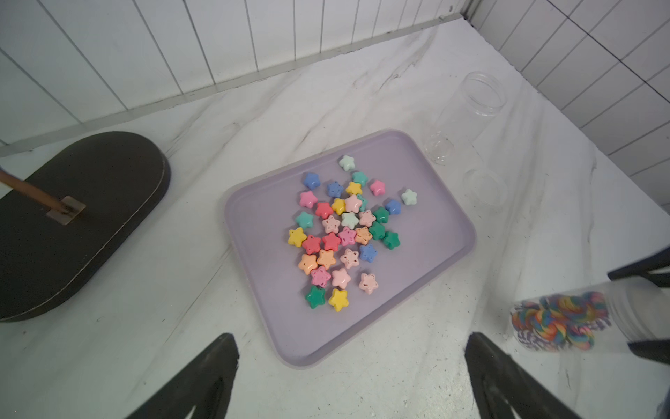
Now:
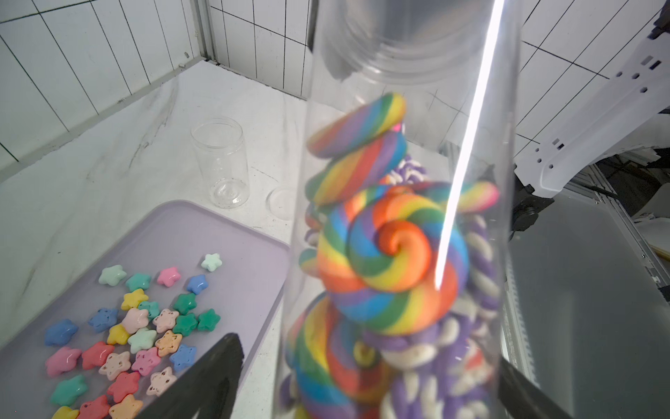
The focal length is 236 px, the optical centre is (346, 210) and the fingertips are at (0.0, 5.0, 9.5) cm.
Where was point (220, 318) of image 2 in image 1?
[399, 244]
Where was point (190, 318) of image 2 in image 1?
[382, 229]
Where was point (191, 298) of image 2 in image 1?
[385, 214]
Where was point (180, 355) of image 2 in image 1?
[368, 250]
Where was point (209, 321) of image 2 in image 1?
[392, 241]
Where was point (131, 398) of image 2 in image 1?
[332, 253]
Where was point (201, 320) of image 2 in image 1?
[388, 236]
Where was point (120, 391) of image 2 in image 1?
[329, 244]
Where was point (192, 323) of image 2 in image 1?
[382, 233]
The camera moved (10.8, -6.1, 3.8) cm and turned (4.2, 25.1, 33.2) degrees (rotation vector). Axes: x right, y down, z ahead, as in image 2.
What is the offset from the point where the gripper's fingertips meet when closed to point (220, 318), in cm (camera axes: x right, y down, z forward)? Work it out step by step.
Match in image 1: (399, 244)
Lens distortion: small
Corrected for the turn = (399, 244) rotated by (-4.2, -25.1, -33.2) degrees = (315, 255)
Disparity in x = 315 - 220 = 95 px
Pixels from centre = 315 - 346 = -31 px
Depth = (focal length · move right - pixels from centre · move ahead) / disparity = (236 · 10.8 - (-31) · 3.8) / 95 = (2548.8 - (-117.8)) / 95 = 2666.6 / 95 = 28.1 cm
Right of the camera ≈ -15.1 cm
Down from the camera ≈ 12.1 cm
From the fingertips = (right, down, depth) - fingertips = (-15.1, 12.1, 28.1) - (0.0, 5.0, 9.5) = (-15.1, 7.1, 18.6) cm
Would the fingertips close on that exact spot? no
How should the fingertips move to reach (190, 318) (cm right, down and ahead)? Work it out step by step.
Match in image 1: (382, 229)
Lens distortion: small
Corrected for the turn = (382, 229) rotated by (-4.2, -25.1, -33.2) degrees = (292, 253)
Disparity in x = 292 - 190 = 102 px
Pixels from centre = 292 - 346 = -54 px
Depth = (focal length · move right - pixels from centre · move ahead) / disparity = (236 · 10.8 - (-54) · 3.8) / 102 = (2548.8 - (-205.2)) / 102 = 2754 / 102 = 27.0 cm
Right of the camera ≈ -17.9 cm
Down from the camera ≈ 11.7 cm
From the fingertips = (right, down, depth) - fingertips = (-17.9, 11.7, 27.0) - (0.0, 5.0, 9.5) = (-17.9, 6.7, 17.5) cm
Would the fingertips close on that exact spot? no
